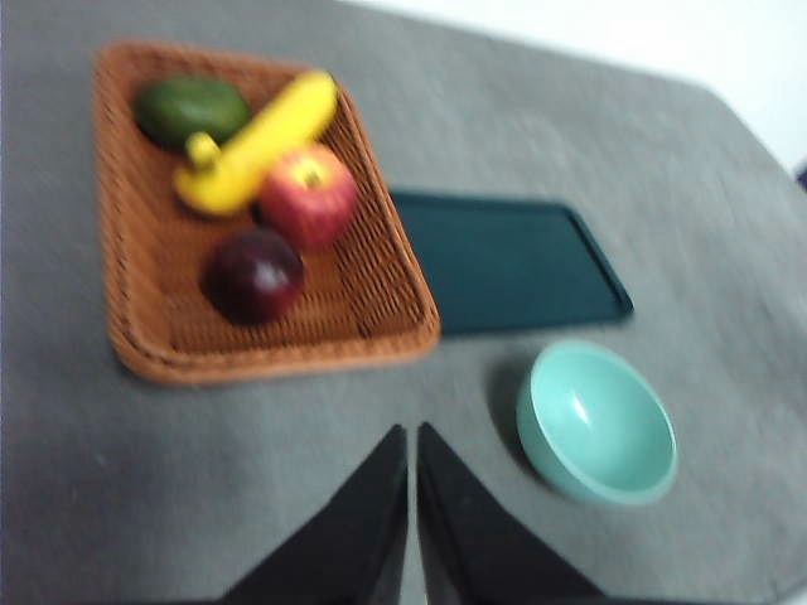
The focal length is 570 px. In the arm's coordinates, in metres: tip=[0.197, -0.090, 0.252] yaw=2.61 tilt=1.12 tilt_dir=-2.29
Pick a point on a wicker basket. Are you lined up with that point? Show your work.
Wicker basket: at (153, 314)
Where the gripper would land if it went straight down: below the image
Offset right in the image: about -0.093 m
Offset up in the image: about 0.161 m
Image right, in the arm's axes = (cos(yaw), sin(yaw)) = (cos(2.61), sin(2.61)) = (-0.862, 0.507)
Image up, in the arm's axes = (-sin(yaw), cos(yaw)) = (-0.507, -0.862)
Move = offset right * image right + offset up * image up = -0.093 * (-0.862, 0.507) + 0.161 * (-0.507, -0.862) = (-0.001, -0.186) m
Goal = tip + move = (0.197, -0.090) + (-0.001, -0.186) = (0.196, -0.276) m
Length of the move = sqrt((-0.001)^2 + (-0.186)^2) = 0.186 m
Lined up (within 0.02 m)? 0.186 >= 0.02, so no
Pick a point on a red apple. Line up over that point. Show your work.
Red apple: at (307, 194)
Where the gripper would land if it went straight down: below the image
Offset right in the image: about -0.023 m
Offset up in the image: about 0.256 m
Image right, in the arm's axes = (cos(yaw), sin(yaw)) = (cos(2.61), sin(2.61)) = (-0.862, 0.507)
Image up, in the arm's axes = (-sin(yaw), cos(yaw)) = (-0.507, -0.862)
Move = offset right * image right + offset up * image up = -0.023 * (-0.862, 0.507) + 0.256 * (-0.507, -0.862) = (-0.110, -0.232) m
Goal = tip + move = (0.197, -0.090) + (-0.110, -0.232) = (0.087, -0.322) m
Length of the move = sqrt((-0.110)^2 + (-0.232)^2) = 0.257 m
Lined up already (within 0.02 m)? 0.257 >= 0.02, so no
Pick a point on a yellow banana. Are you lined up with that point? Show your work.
Yellow banana: at (259, 139)
Where the gripper would land if it went straight down: below the image
Offset right in the image: about -0.064 m
Offset up in the image: about 0.314 m
Image right, in the arm's axes = (cos(yaw), sin(yaw)) = (cos(2.61), sin(2.61)) = (-0.862, 0.507)
Image up, in the arm's axes = (-sin(yaw), cos(yaw)) = (-0.507, -0.862)
Move = offset right * image right + offset up * image up = -0.064 * (-0.862, 0.507) + 0.314 * (-0.507, -0.862) = (-0.104, -0.303) m
Goal = tip + move = (0.197, -0.090) + (-0.104, -0.303) = (0.093, -0.393) m
Length of the move = sqrt((-0.104)^2 + (-0.303)^2) = 0.320 m
Lined up (within 0.02 m)? 0.320 >= 0.02, so no
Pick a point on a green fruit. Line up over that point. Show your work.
Green fruit: at (189, 110)
Where the gripper would land if it went straight down: below the image
Offset right in the image: about -0.115 m
Offset up in the image: about 0.324 m
Image right, in the arm's axes = (cos(yaw), sin(yaw)) = (cos(2.61), sin(2.61)) = (-0.862, 0.507)
Image up, in the arm's axes = (-sin(yaw), cos(yaw)) = (-0.507, -0.862)
Move = offset right * image right + offset up * image up = -0.115 * (-0.862, 0.507) + 0.324 * (-0.507, -0.862) = (-0.065, -0.338) m
Goal = tip + move = (0.197, -0.090) + (-0.065, -0.338) = (0.132, -0.428) m
Length of the move = sqrt((-0.065)^2 + (-0.338)^2) = 0.344 m
Lined up already (within 0.02 m)? 0.344 >= 0.02, so no
